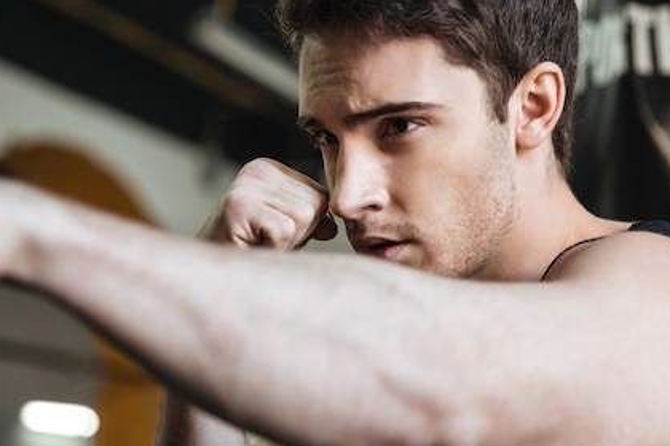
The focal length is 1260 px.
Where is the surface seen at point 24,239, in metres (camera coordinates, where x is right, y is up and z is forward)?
(-0.21, -0.01, 0.84)

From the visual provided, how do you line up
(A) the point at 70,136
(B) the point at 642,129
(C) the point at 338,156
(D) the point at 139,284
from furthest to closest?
(A) the point at 70,136 → (B) the point at 642,129 → (C) the point at 338,156 → (D) the point at 139,284

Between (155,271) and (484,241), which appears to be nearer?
(155,271)

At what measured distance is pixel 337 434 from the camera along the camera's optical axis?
895 millimetres

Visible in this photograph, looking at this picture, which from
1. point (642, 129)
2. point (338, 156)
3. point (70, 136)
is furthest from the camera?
point (70, 136)

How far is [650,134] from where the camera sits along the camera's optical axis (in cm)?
240

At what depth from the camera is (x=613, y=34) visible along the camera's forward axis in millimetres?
2469

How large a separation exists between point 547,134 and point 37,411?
1236cm

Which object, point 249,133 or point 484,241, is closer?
point 484,241

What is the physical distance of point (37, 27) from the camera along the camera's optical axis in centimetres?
579

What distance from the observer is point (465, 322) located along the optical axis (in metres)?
0.95

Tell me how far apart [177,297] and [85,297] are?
0.06 metres

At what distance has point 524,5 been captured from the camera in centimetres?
155

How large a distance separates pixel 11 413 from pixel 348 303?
11.5 meters

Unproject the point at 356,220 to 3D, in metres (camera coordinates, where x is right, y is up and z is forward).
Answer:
(0.03, 0.00, 1.49)

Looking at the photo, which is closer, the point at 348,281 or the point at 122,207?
the point at 348,281

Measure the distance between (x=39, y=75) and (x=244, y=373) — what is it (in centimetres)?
540

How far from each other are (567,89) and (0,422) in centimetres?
1211

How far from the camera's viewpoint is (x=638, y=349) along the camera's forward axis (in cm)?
105

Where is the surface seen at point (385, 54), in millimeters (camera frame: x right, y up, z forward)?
(58, 193, 1449)

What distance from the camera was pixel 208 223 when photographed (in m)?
1.59

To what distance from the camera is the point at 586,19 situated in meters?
2.53

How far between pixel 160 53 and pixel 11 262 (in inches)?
211
